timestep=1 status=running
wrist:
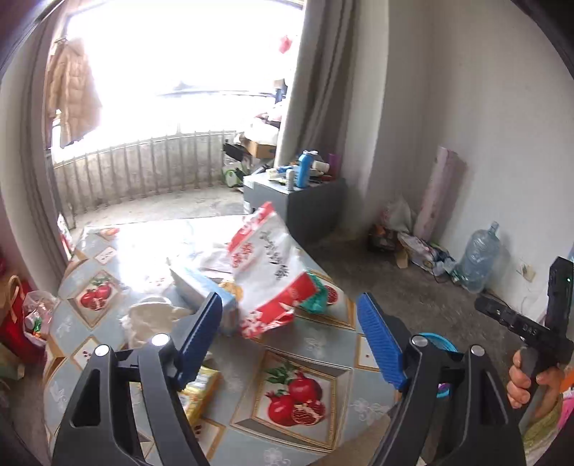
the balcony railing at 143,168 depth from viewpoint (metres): 1.79
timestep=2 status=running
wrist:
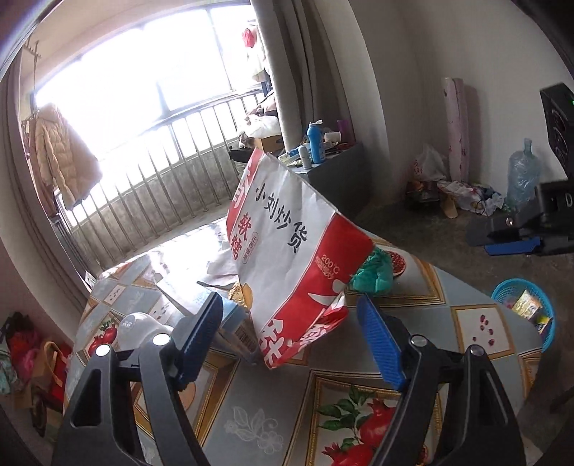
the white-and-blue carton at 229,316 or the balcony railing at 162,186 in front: white-and-blue carton
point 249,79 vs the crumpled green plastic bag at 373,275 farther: point 249,79
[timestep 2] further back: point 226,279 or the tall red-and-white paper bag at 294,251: point 226,279
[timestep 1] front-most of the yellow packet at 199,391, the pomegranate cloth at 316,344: yellow packet
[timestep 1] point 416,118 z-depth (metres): 1.25
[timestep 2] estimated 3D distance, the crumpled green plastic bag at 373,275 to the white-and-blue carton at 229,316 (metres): 0.13
